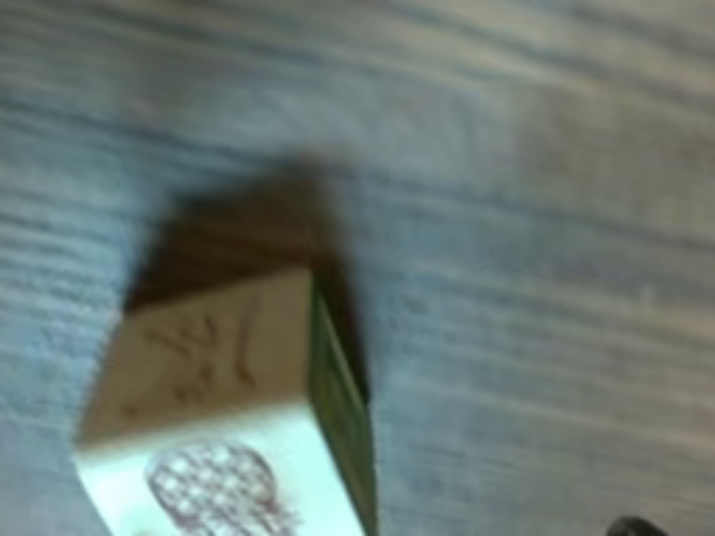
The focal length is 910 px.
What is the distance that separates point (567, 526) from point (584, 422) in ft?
0.073

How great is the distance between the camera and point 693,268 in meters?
0.130

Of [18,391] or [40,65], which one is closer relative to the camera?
[40,65]

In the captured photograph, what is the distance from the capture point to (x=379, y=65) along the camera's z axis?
4.45 inches

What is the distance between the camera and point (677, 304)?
0.133m

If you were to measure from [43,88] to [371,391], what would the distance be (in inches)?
2.55

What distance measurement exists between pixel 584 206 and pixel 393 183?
1.01 inches

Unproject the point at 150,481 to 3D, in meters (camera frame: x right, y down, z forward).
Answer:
(-0.025, 0.025, 0.108)

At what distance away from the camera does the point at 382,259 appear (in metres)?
0.128

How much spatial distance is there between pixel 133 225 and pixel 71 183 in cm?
1.0

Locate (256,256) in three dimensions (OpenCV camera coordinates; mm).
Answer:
(-14, -2, 127)

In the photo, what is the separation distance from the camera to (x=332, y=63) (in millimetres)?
113

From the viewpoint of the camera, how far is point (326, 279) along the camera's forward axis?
5.08 inches

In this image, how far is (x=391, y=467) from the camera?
0.485 feet

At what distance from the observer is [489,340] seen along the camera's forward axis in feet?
0.444

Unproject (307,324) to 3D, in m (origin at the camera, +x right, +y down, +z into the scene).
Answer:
(-0.007, 0.007, 0.115)

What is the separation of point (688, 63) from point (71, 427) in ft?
0.340

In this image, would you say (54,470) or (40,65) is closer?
(40,65)

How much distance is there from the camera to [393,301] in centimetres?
13.1

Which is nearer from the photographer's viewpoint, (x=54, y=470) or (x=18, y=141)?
(x=18, y=141)

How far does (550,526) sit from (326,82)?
0.280 ft
